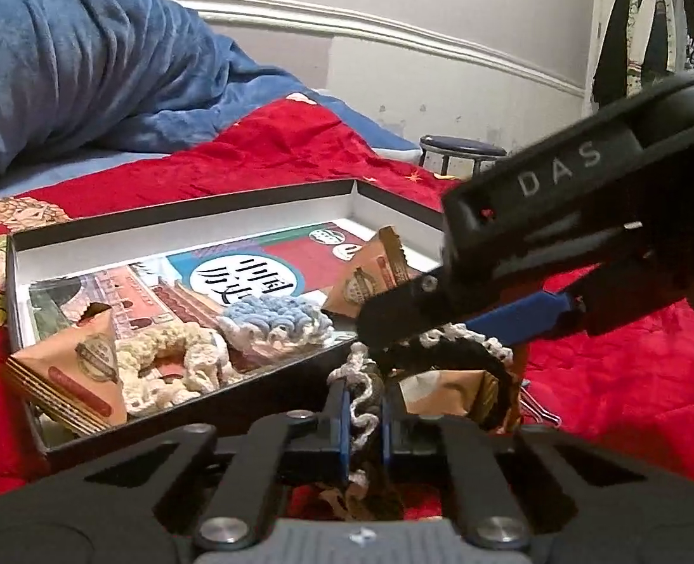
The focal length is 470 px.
**From the camera, how far is the blue scrunchie at pixel (x=275, y=316)?**
about 23.9 centimetres

**From the camera, how far is the cream scrunchie at pixel (x=167, y=364)?**
about 22.6 centimetres

**From the camera, how far is the shallow black box at pixel (x=179, y=221)?**
about 35.3 centimetres

**From the camera, how far is the rolled blue duvet at pixel (x=21, y=60)?**
about 42.6 centimetres

**From the camera, how far is point (x=19, y=26)?**
about 40.5 centimetres

**From the camera, how far is point (x=445, y=407)?**
about 16.5 centimetres

